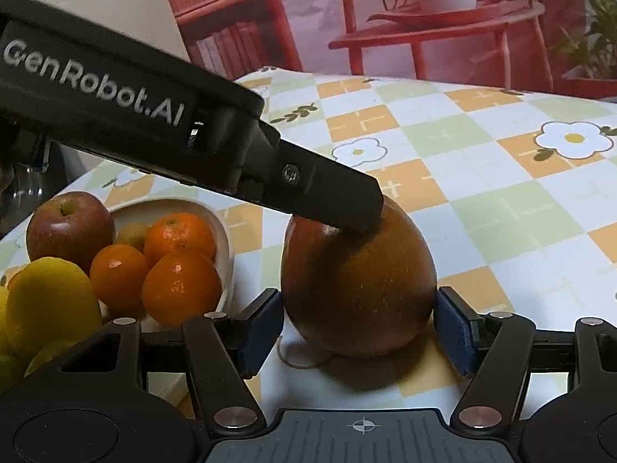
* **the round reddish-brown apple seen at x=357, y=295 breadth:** 0.053 meters
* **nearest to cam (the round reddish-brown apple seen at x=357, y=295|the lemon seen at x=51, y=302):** the round reddish-brown apple
